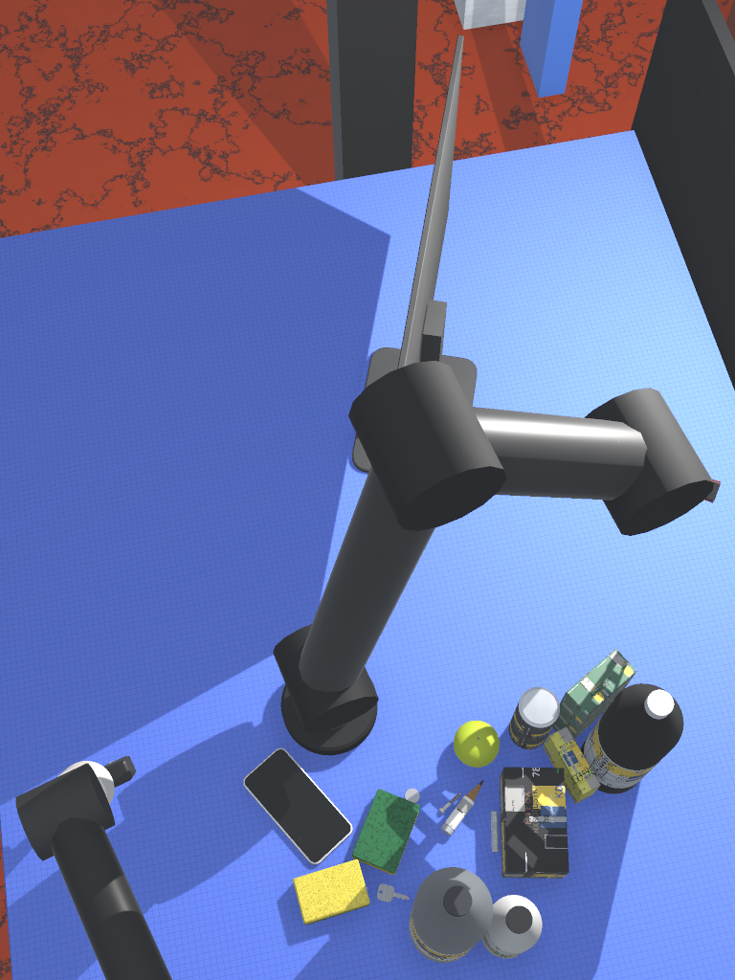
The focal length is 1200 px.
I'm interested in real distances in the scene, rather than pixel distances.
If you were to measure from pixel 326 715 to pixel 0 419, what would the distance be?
0.756 meters

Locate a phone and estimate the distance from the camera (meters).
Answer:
(298, 806), 1.602 meters

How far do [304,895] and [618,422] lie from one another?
772 mm

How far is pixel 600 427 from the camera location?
3.665 feet

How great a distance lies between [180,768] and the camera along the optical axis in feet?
5.356

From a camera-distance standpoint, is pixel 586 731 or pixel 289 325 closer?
pixel 586 731

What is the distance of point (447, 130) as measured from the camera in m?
1.477

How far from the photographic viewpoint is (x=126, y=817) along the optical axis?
5.266ft

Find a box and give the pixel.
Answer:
(533, 823)

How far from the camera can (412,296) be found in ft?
4.483

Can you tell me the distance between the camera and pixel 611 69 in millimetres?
3214

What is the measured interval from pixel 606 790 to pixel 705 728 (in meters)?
0.171

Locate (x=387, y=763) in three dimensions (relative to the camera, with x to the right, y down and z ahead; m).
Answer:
(0.027, 0.372, 1.633)

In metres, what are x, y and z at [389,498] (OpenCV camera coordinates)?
(0.018, 0.007, 1.009)

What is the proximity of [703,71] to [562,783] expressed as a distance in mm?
1045

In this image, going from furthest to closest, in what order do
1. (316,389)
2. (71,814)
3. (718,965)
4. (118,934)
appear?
(316,389), (718,965), (71,814), (118,934)

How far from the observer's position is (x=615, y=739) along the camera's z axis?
141.5 centimetres

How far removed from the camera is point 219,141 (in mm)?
3121

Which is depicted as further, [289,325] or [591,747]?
[289,325]
